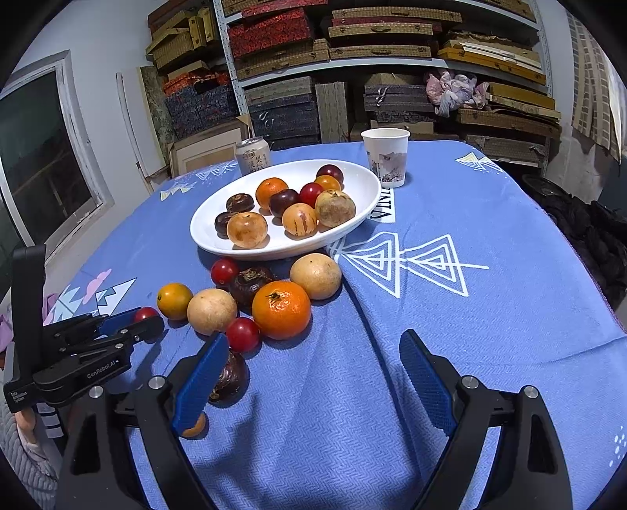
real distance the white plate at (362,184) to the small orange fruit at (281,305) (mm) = 223
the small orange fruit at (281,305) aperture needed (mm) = 43
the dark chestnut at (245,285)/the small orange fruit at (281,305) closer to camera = small orange fruit
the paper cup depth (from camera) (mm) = 291
